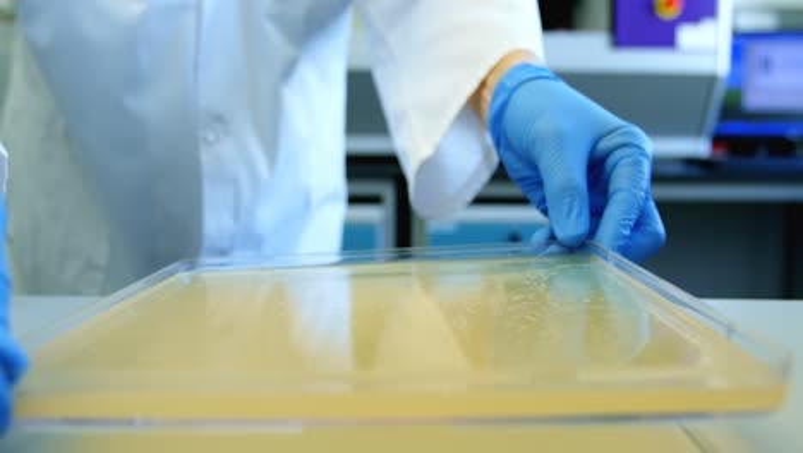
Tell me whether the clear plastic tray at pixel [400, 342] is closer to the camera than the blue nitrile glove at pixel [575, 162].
yes
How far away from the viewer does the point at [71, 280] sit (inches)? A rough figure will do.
30 inches
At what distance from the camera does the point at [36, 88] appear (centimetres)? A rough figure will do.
75 centimetres
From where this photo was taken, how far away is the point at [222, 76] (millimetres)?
709 millimetres
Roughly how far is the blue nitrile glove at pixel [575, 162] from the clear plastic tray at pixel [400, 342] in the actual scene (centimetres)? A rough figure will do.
20 centimetres
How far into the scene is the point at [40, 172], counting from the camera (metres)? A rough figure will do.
0.75 metres
